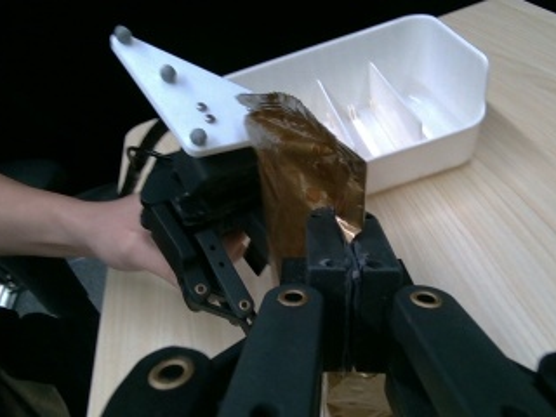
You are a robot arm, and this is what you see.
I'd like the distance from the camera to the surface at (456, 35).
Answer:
Approx. 31.8 centimeters
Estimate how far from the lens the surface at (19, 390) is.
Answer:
Approx. 35.9 centimeters
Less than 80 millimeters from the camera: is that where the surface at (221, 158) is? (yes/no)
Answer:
No
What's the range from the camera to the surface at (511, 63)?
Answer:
Approx. 42.2 centimeters
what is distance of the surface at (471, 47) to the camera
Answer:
Approx. 29.8 centimeters
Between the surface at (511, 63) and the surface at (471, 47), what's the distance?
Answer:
Approx. 17.2 centimeters
